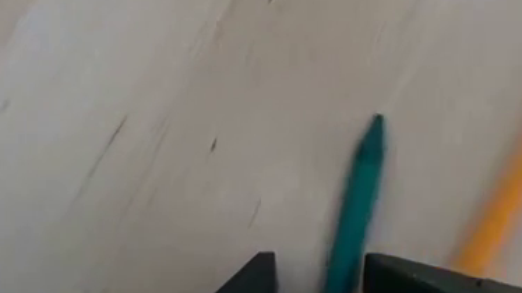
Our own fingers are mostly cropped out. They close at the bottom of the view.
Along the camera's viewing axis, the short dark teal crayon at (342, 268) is 0.108 m out.
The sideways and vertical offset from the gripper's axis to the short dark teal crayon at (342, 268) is 0.004 m right and 0.003 m up.
